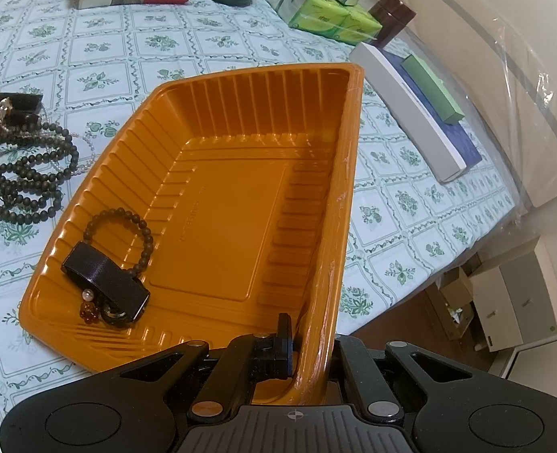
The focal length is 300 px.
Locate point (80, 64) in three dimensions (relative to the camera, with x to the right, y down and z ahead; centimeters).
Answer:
(-25.4, -21.2, 28.1)

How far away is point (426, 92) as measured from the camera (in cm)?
59.3

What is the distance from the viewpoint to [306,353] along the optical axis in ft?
0.31

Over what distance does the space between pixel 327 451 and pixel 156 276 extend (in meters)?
0.20

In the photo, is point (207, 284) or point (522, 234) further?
point (522, 234)

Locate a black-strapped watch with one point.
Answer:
(18,104)

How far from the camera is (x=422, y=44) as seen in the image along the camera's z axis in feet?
4.11

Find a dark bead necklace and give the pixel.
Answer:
(22, 172)

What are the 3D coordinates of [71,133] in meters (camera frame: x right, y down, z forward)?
(-0.211, -0.099, 0.243)

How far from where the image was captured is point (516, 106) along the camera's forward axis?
0.98 meters

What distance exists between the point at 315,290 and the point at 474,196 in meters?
0.70

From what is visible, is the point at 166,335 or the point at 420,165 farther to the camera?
the point at 420,165

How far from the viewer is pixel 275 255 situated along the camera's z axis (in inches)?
7.92

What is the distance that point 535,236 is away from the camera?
1.04 m

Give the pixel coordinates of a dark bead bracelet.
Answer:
(134, 229)

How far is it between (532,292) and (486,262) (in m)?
0.33

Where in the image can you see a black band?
(106, 281)

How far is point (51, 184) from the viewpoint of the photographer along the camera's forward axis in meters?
0.21

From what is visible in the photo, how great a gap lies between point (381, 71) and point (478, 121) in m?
0.86

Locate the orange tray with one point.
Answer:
(223, 213)

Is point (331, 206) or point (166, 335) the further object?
point (166, 335)

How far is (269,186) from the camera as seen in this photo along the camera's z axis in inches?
9.47
